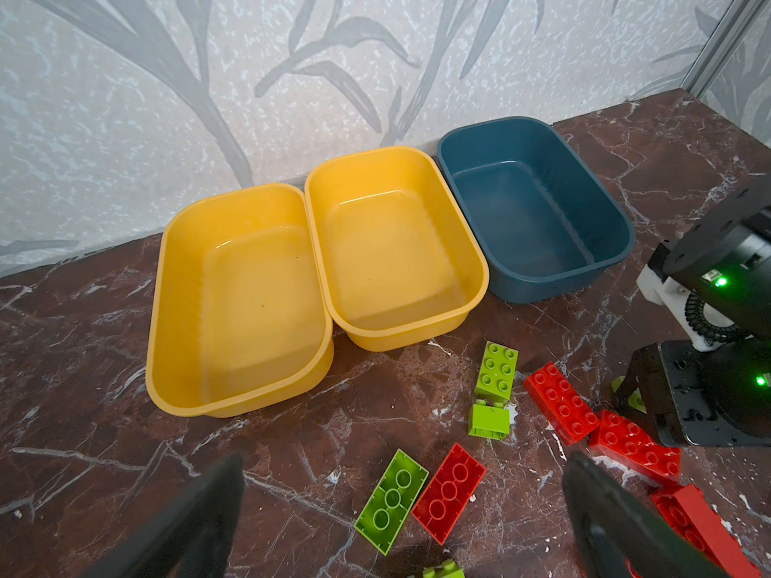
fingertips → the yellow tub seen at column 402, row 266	31.7 cm
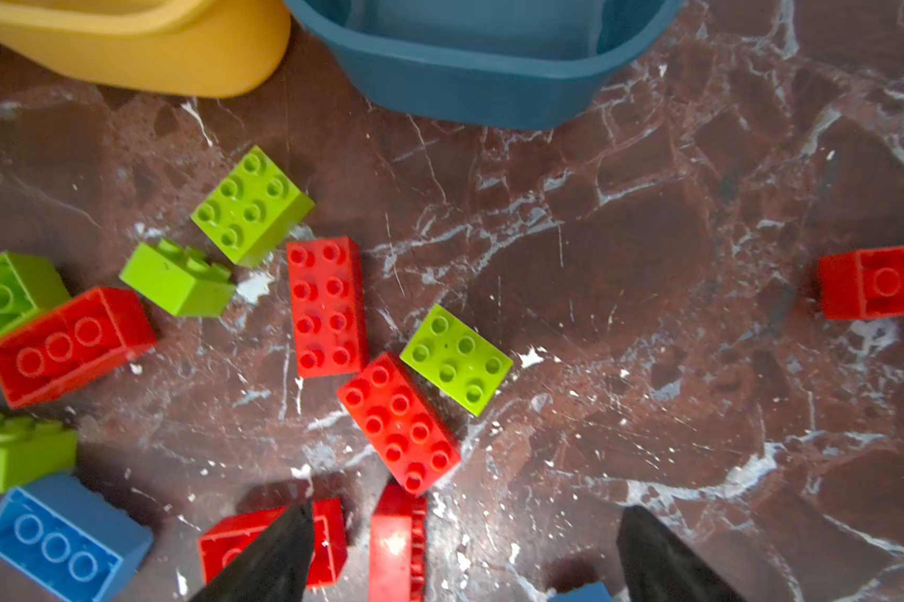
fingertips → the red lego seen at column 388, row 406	9.3 cm
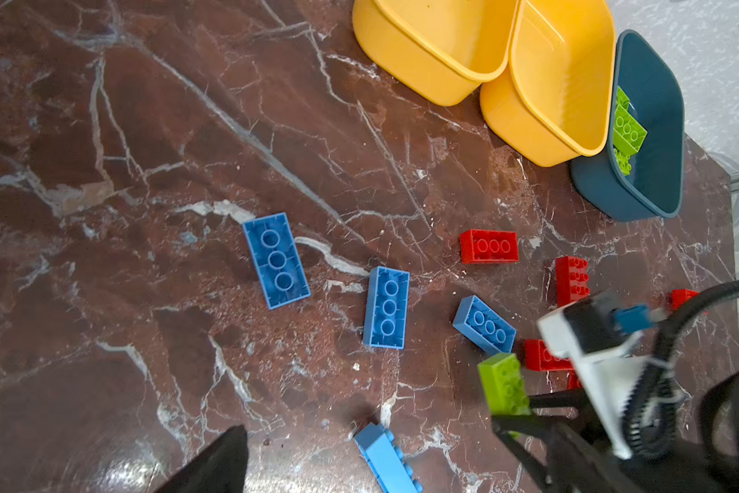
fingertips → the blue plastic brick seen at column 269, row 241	19.0 cm
